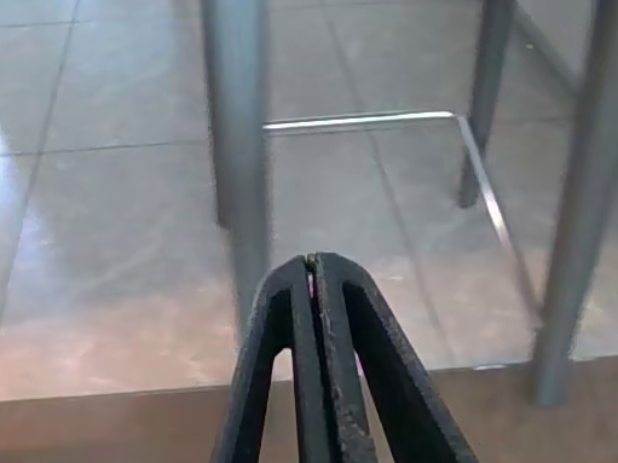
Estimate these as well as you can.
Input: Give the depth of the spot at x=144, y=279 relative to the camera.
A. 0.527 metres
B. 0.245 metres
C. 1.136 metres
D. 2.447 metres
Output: C
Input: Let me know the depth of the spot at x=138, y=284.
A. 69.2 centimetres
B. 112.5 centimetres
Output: B
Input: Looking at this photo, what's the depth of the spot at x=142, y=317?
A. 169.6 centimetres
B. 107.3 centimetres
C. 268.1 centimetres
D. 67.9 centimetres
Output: B
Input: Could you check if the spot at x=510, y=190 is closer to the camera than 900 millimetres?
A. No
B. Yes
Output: A
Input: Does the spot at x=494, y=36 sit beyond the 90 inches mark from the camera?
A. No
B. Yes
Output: A
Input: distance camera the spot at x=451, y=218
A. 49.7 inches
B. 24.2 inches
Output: A
